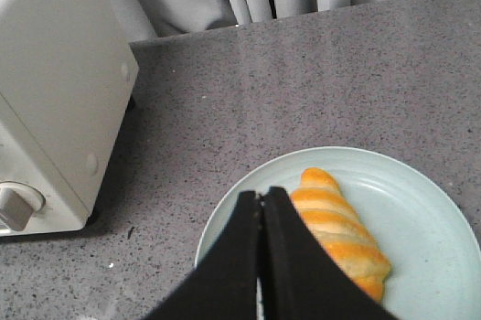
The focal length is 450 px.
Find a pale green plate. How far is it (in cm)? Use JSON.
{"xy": [435, 283], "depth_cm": 31.2}
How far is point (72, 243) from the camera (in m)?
0.38
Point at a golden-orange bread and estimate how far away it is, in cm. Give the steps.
Location: (330, 218)
Opposite edges: (301, 174), (383, 295)
Apparent size = sqrt((383 - 301)^2 + (295 - 174)^2) = 146 px
True size ≈ 10.8 cm
Distance from the camera = focal length * true size / apparent size = 450 * 10.8 / 146 = 33.3 cm
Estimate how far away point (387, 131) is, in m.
0.42
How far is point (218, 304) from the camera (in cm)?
6.6
